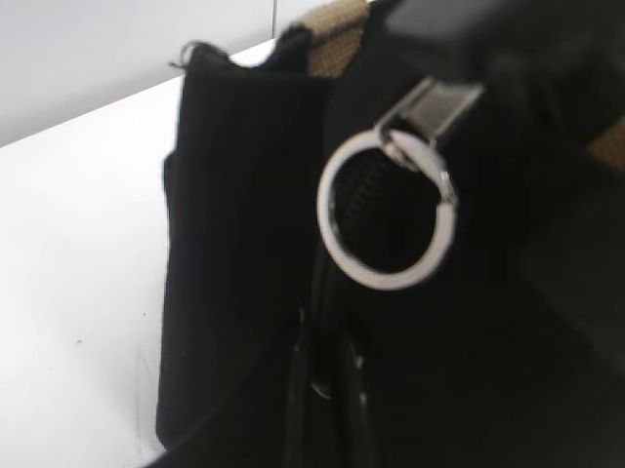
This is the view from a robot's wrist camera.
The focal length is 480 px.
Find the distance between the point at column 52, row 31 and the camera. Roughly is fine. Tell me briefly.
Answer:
Looks like 0.36 m.
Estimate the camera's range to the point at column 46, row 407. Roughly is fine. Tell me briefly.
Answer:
Its depth is about 0.23 m.
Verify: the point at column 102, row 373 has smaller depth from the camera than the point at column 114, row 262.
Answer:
Yes
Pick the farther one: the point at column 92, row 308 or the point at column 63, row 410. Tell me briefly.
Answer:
My answer is the point at column 92, row 308.
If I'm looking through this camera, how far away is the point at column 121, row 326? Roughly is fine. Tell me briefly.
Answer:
Estimated at 0.26 m.
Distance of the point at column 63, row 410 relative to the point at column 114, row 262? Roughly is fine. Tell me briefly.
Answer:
Just about 0.09 m.
